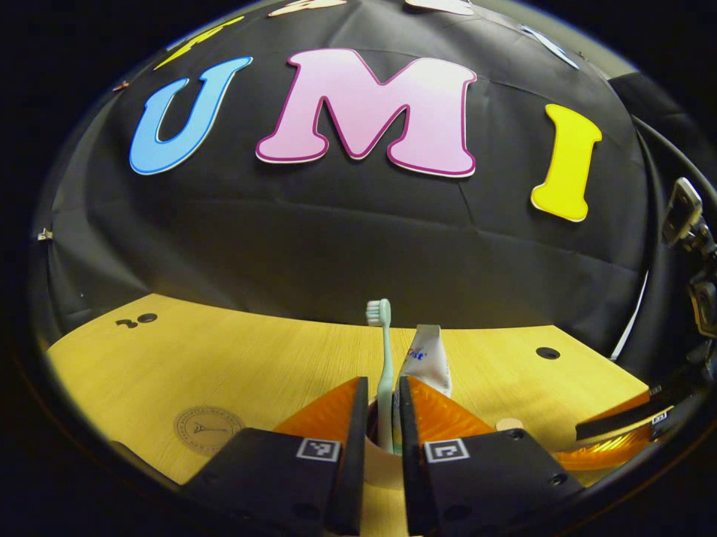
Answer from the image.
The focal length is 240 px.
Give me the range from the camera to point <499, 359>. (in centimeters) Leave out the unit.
32.6
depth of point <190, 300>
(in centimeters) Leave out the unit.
47.6
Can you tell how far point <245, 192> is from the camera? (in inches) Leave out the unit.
14.6
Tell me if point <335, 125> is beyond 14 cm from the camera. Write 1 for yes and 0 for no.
1
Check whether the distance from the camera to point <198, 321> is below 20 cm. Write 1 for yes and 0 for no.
0
